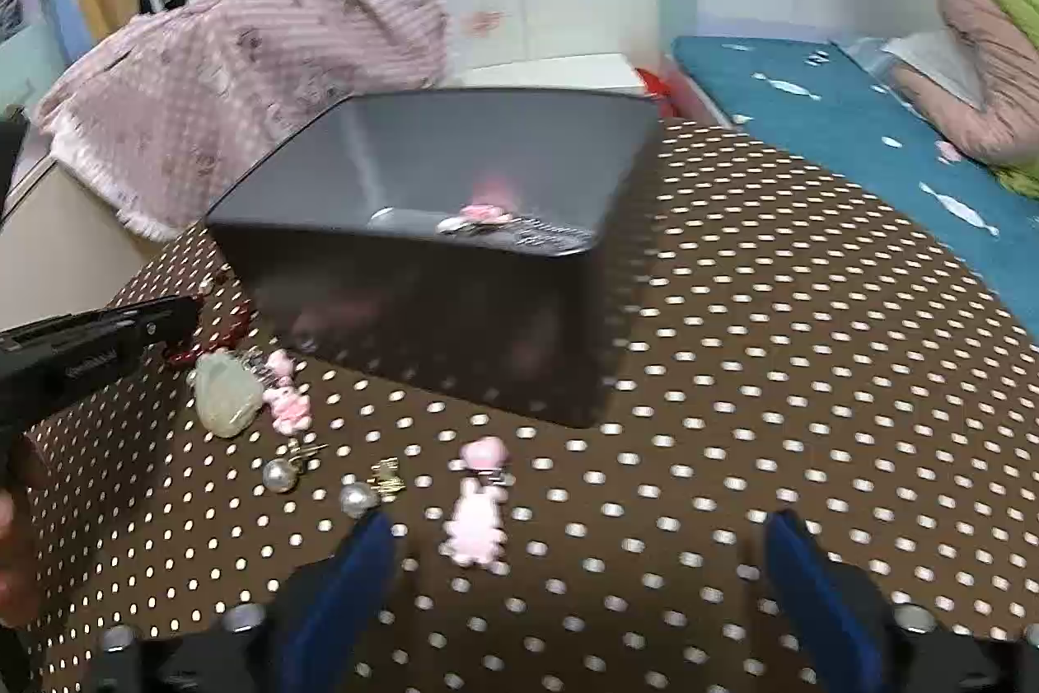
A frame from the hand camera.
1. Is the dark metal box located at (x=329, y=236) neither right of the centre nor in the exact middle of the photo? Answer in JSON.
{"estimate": "yes"}
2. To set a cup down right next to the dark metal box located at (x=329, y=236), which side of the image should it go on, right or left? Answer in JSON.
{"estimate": "left"}
